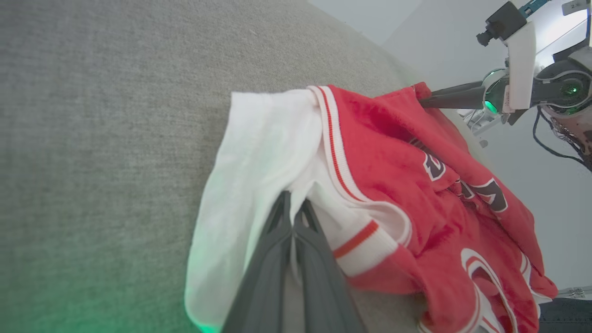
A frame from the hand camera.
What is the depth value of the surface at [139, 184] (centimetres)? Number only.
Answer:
7.6
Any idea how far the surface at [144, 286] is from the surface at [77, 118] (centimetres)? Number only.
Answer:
6.0
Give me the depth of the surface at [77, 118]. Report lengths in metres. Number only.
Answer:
0.073
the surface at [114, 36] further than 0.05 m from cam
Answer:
yes
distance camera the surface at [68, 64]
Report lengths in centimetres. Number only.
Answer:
7.8
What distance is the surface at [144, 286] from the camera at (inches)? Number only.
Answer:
2.6
